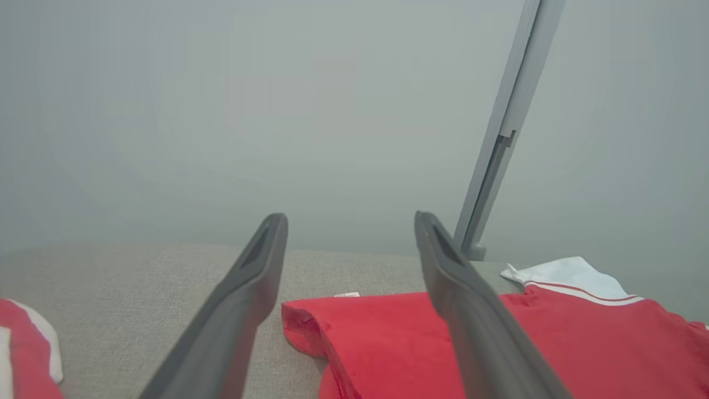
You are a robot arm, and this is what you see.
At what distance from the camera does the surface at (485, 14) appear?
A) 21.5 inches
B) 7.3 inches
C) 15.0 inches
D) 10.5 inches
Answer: A
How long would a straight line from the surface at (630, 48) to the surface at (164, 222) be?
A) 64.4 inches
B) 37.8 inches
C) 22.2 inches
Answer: B
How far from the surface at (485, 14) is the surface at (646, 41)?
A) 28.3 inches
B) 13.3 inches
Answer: B
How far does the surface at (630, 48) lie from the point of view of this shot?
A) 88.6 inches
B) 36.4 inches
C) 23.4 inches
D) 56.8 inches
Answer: C
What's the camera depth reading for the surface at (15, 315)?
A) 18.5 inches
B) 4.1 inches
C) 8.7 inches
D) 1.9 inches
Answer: C
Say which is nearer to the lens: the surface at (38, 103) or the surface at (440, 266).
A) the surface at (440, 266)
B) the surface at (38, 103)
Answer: A
